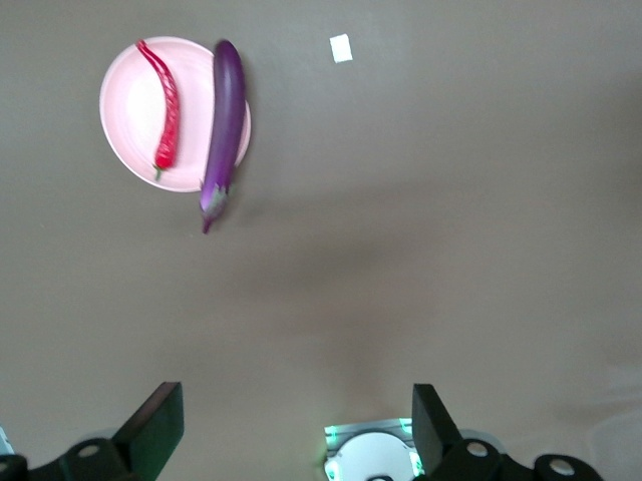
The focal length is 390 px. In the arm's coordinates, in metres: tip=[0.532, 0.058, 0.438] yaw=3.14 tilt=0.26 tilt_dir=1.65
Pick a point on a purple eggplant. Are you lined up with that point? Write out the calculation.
Purple eggplant: pixel (228, 69)
Where the gripper would land: (309, 184)
Gap right in the image ≈ -0.094 m
Gap up in the image ≈ 0.158 m
Image right, in the arm's axes = (cos(yaw), sin(yaw)) = (cos(3.14), sin(3.14)) = (-1.000, 0.002)
Image up, in the arm's axes = (-sin(yaw), cos(yaw)) = (-0.002, -1.000)
Move = gap right × image right + gap up × image up = -0.094 × (-1.000, 0.002) + 0.158 × (-0.002, -1.000) = (0.094, -0.158) m
Target = tip + move = (0.532, 0.058) + (0.094, -0.158) = (0.626, -0.100) m
Length of the move = √(0.094² + (-0.158)²) = 0.184 m
Lined up (within 0.02 m)? 0.184 ≥ 0.02, so no
